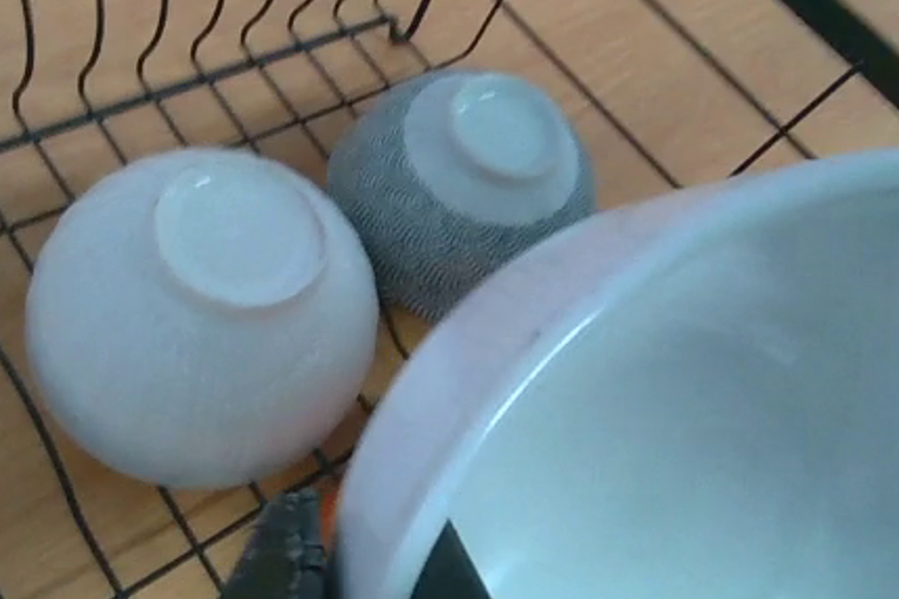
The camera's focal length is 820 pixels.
1. If this picture were projected onto a translucent screen, which side would the white bowl at x=204, y=306 be on for someone watching from behind it: right or left?
Right
2. Should someone behind the camera, looking the same way, grab the white bowl at x=204, y=306 with their right or left hand if they want to reach across their body?
Right
